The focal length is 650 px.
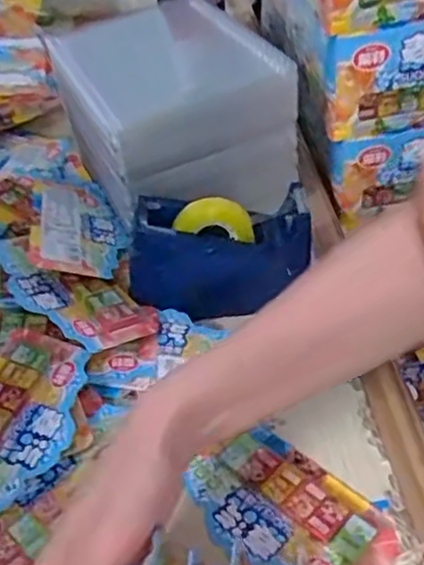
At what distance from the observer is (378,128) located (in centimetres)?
54.8

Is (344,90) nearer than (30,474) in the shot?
No

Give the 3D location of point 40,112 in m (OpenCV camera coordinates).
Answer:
(-0.186, -0.183, 0.700)

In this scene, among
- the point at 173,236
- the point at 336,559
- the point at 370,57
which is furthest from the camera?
the point at 370,57

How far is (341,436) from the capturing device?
0.436 metres

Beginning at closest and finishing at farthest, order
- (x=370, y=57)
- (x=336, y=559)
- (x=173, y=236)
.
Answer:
(x=336, y=559), (x=173, y=236), (x=370, y=57)

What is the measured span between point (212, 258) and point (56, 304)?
4.66 inches

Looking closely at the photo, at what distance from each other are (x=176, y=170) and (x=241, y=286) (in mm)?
102

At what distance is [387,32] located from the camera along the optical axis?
49.6 centimetres

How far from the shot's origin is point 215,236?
0.465 m

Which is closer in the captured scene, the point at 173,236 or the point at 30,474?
the point at 30,474

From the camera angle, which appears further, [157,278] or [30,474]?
[157,278]

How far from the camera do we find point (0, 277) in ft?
1.606

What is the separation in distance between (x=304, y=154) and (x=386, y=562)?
32.1 cm

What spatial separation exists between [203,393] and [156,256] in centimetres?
16.1

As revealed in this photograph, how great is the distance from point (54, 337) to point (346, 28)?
1.011ft

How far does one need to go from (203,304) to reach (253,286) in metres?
0.040

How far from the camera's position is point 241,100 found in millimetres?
496

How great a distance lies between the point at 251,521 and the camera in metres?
0.382

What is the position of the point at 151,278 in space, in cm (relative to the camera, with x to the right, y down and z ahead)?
(-4.5, -0.3, 47.5)

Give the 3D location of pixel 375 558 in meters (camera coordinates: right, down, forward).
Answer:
(0.092, 0.155, 0.360)

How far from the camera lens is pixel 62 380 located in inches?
17.00

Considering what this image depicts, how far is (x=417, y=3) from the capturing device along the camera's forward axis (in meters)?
0.485
